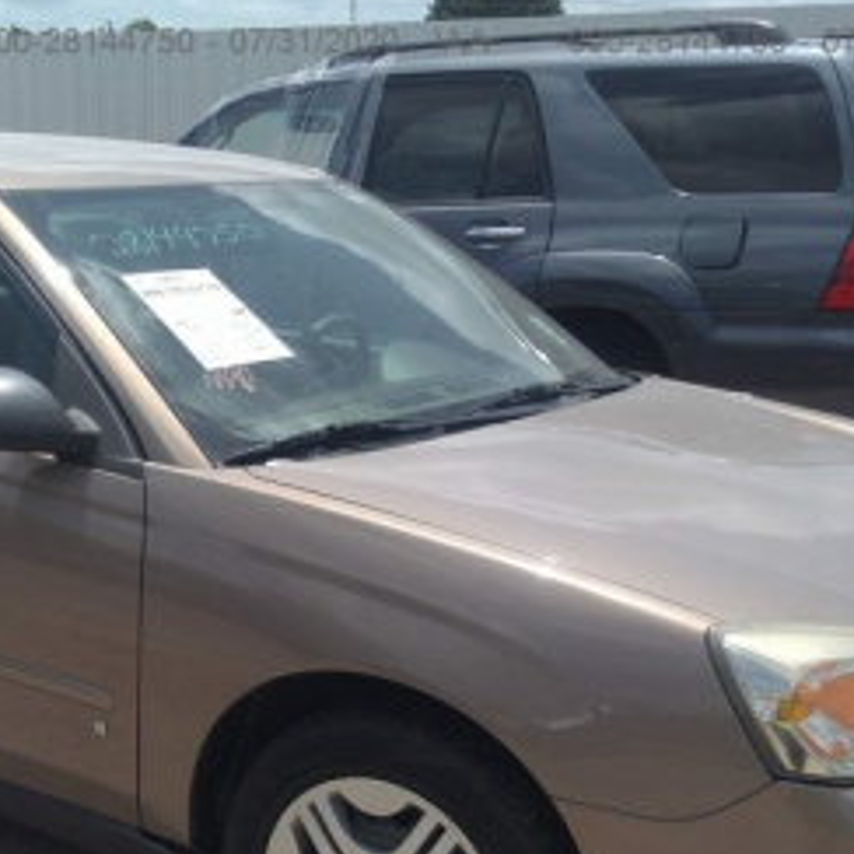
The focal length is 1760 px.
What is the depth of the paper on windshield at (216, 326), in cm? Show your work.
Edges: (120, 276), (293, 355)
Actual size ≈ 39.1 cm
Size in the image = sqrt((293 - 120)^2 + (355 - 276)^2) = 190 px
Depth = focal length * actual size / size in the image = 1760 * 39.1 / 190 = 362.2 cm
